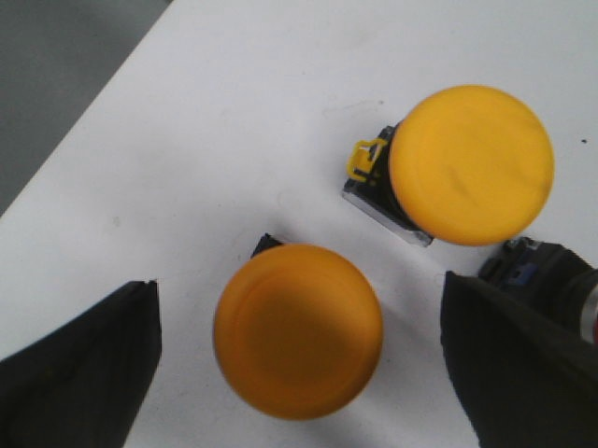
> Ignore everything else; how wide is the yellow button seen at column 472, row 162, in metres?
0.038 m
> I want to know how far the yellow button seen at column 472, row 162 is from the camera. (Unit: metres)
0.107 m
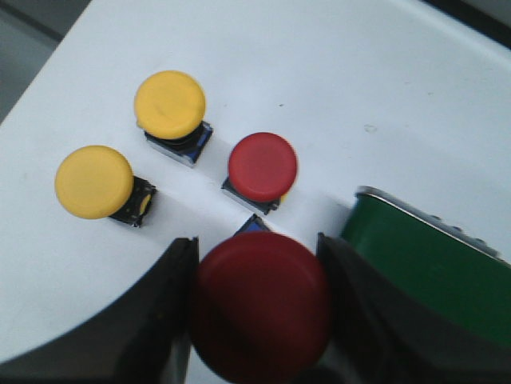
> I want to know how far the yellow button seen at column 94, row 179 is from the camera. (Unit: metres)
0.202 m
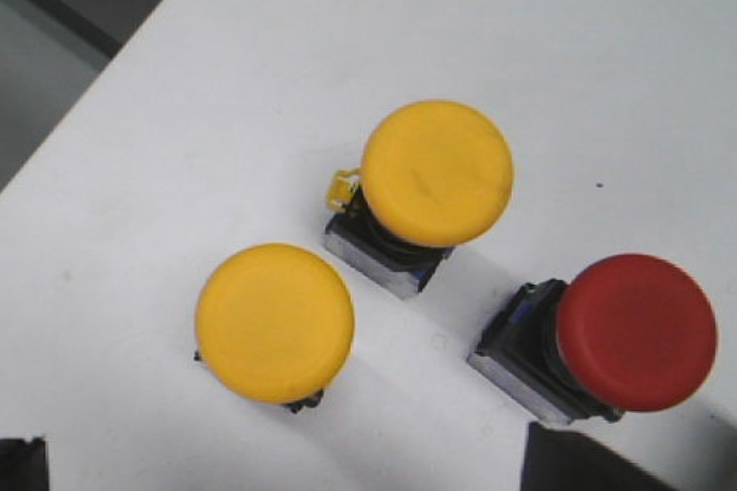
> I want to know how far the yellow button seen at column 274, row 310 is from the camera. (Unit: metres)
0.181 m
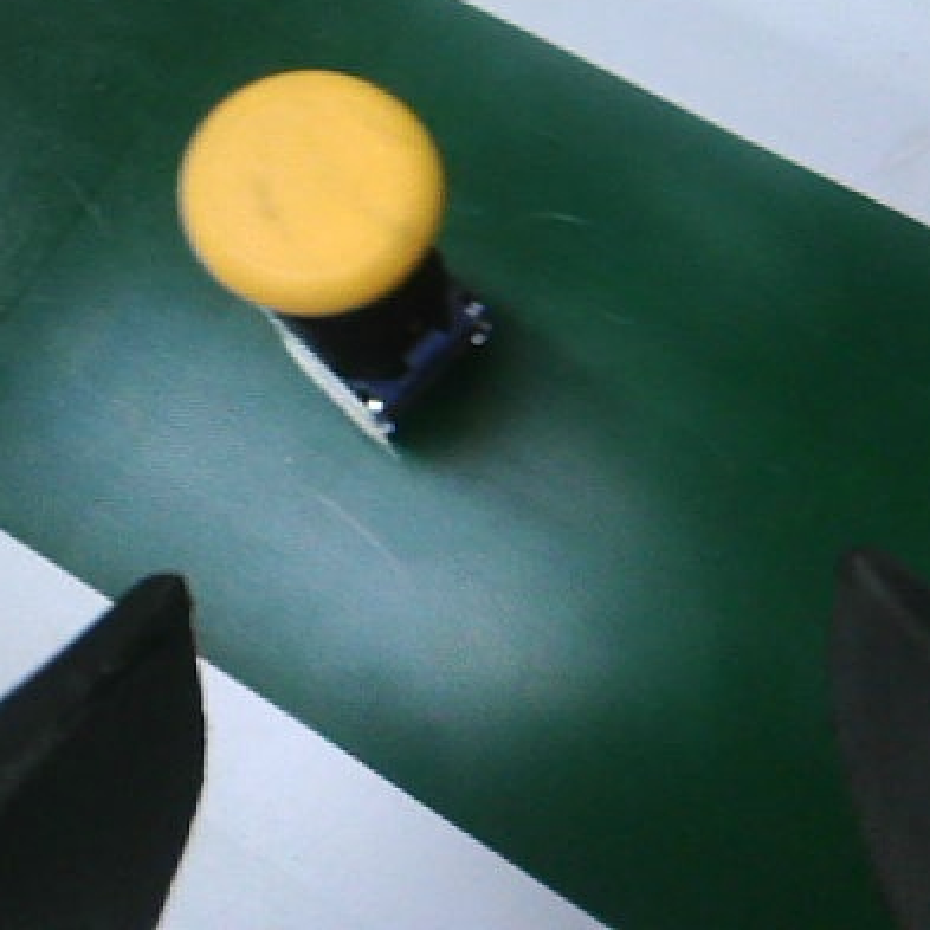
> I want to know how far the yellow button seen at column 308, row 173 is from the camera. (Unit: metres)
0.150 m
